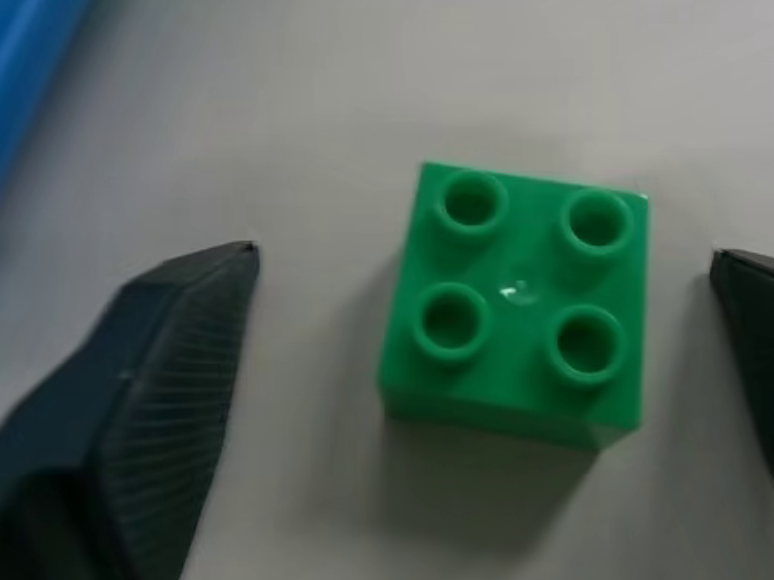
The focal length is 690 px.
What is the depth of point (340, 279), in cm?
10.9
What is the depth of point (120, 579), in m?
0.062
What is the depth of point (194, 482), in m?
0.076
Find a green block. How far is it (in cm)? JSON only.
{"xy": [515, 333], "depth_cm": 8.6}
